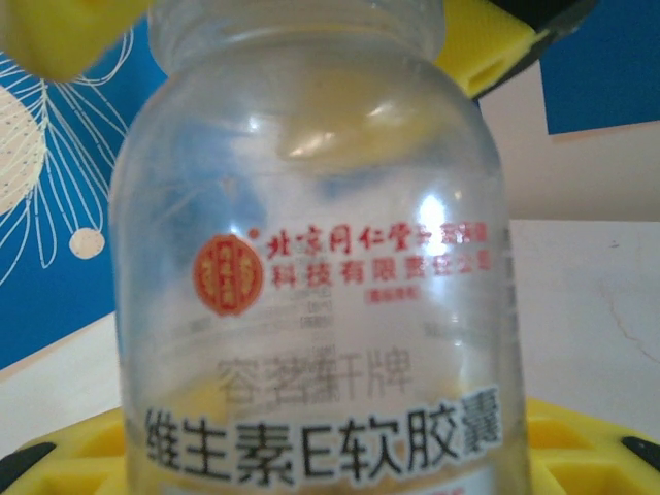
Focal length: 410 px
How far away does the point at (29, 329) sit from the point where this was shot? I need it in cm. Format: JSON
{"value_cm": 44.2}

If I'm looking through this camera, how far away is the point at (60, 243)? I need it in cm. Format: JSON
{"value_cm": 45.8}

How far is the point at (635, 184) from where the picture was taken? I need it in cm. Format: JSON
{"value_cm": 60.1}

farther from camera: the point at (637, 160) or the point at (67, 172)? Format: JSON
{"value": "point at (637, 160)"}

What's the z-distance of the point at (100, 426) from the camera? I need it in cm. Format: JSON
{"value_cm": 6.6}

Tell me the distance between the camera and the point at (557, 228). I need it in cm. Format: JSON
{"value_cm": 63.0}

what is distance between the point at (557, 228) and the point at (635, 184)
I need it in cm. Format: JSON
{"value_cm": 12.5}

